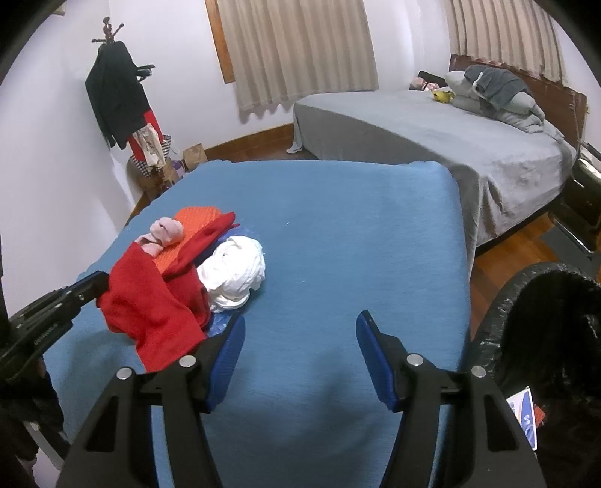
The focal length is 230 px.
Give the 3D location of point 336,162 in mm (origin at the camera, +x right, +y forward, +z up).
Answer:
(62, 383, 165)

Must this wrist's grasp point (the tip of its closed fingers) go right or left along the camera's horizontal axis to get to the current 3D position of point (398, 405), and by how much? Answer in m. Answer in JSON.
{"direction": "right", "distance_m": 0.029}

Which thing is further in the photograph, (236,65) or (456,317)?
(236,65)

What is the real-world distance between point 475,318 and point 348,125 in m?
1.04

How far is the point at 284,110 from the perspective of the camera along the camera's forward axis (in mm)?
2102

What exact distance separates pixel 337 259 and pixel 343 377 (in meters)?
0.12

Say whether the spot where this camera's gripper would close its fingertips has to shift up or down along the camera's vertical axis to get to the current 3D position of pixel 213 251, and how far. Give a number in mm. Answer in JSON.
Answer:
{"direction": "up", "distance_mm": 40}

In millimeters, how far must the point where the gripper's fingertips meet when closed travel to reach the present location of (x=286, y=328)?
59

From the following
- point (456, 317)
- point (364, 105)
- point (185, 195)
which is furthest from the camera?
point (364, 105)

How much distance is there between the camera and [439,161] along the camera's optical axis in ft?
1.84

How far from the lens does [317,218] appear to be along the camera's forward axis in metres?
0.28

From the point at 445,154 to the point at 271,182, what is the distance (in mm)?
537

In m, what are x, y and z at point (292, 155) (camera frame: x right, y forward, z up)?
(-0.074, 1.912, 0.890)

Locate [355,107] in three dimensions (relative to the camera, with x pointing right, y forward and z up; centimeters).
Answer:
(29.6, 104.1, 80.0)

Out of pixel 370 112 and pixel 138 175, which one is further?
pixel 138 175

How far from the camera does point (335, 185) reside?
13.05 inches

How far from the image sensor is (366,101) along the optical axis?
119.0cm

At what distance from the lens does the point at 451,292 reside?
174 mm

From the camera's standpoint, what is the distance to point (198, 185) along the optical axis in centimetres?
44.9

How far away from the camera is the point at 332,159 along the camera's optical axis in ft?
4.64

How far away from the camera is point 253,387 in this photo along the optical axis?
149mm

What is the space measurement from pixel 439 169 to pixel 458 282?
10.54 inches

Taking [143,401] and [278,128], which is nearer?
[143,401]

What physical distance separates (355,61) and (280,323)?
2816 millimetres

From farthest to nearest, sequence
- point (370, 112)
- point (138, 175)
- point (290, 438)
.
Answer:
point (138, 175) > point (370, 112) > point (290, 438)

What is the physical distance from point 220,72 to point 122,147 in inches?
49.40

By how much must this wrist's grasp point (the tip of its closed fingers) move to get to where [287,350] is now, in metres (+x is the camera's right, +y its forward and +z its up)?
(-0.011, 0.039, -0.037)
